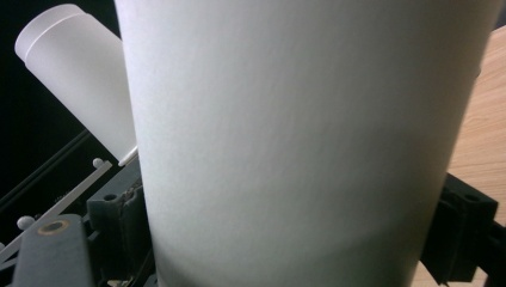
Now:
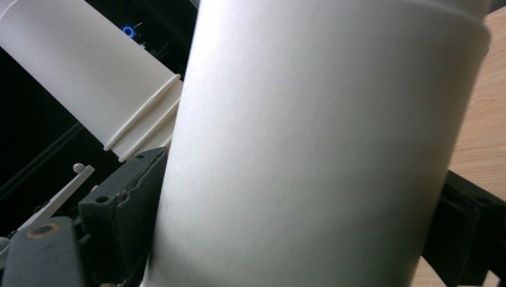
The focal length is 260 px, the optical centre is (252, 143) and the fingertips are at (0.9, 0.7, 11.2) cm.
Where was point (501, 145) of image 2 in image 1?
[494, 162]
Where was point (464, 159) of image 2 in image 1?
[459, 175]
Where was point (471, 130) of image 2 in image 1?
[466, 148]
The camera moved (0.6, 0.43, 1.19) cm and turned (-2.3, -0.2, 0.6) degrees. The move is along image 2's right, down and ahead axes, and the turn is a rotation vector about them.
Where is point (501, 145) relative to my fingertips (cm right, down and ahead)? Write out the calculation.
Same point in image 1: (494, 162)
Lens distortion: small
With the camera's turn undone = (494, 162) rotated by (2.3, 0.2, -0.6) degrees = (495, 149)
Shift in x = 495 − 501 = -6 px, too small to triangulate
Depth by eye ≈ 22.5 cm
Right of the camera ≈ 21.8 cm
Down from the camera ≈ 0.2 cm
Offset = (right, down, depth) − fingertips = (21.8, 0.2, 22.5) − (0.9, 0.7, 11.2) = (20.9, -0.5, 11.3) cm
Between the fingers? no
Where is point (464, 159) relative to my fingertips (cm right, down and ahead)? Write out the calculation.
Same point in image 1: (459, 175)
Lens distortion: small
With the camera's turn undone = (459, 175) rotated by (2.3, 0.2, -0.6) degrees = (460, 162)
Shift in x = 460 − 464 = -4 px, too small to triangulate
Depth by eye ≈ 24.0 cm
Right of the camera ≈ 19.8 cm
Down from the camera ≈ 1.5 cm
Offset = (right, down, depth) − fingertips = (19.8, 1.5, 24.0) − (0.9, 0.7, 11.2) = (18.9, 0.8, 12.8) cm
Between the fingers? no
